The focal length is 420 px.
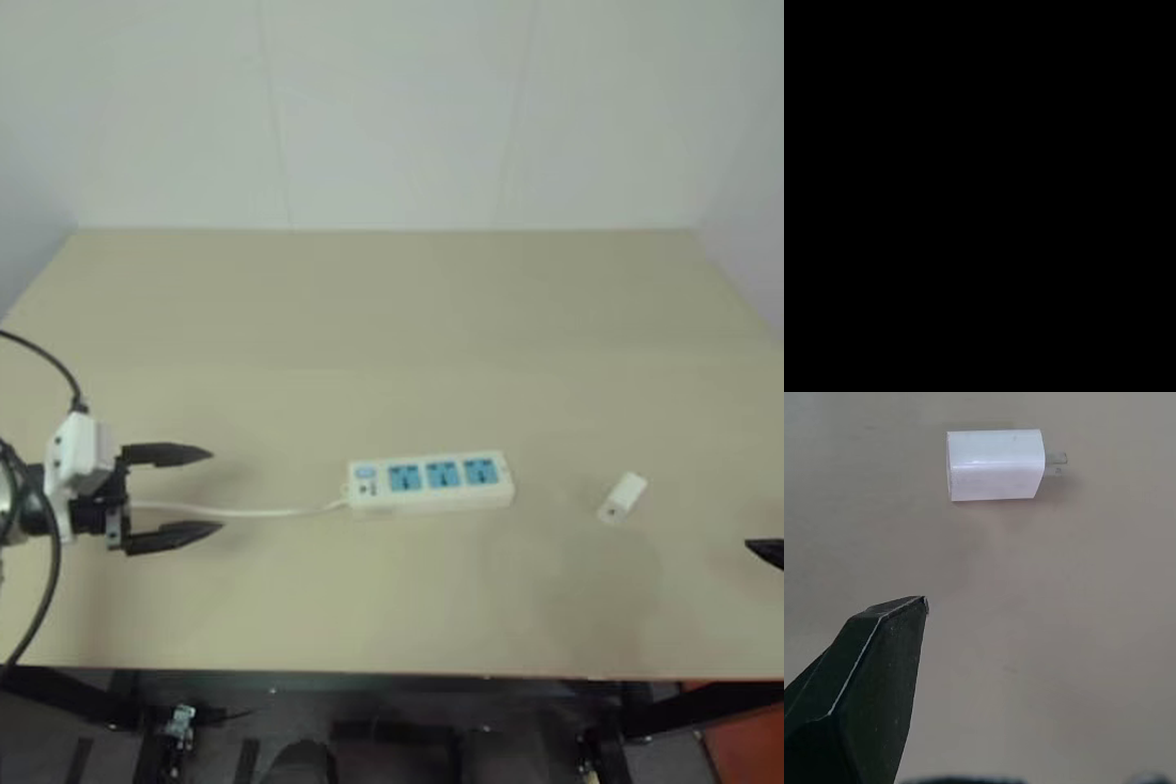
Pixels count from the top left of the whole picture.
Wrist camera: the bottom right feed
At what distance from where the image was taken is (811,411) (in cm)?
22.7

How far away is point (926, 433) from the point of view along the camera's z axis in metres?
0.233

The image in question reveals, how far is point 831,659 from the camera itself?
0.226 ft

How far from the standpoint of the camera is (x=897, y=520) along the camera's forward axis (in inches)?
8.48

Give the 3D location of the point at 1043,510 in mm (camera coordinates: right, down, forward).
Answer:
(34, -43, 226)

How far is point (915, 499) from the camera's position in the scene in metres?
0.220

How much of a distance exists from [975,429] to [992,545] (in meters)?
0.072

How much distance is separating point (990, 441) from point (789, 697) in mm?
163

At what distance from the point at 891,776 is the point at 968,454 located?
0.153 meters

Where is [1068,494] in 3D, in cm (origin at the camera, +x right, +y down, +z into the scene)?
(5.0, -5.3, 23.0)

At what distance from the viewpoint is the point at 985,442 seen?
7.79 inches

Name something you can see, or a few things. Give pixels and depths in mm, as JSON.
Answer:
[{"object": "charger", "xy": [995, 464], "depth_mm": 198}]

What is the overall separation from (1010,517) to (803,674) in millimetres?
170

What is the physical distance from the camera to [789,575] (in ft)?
0.662

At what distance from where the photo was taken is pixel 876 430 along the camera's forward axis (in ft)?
0.751
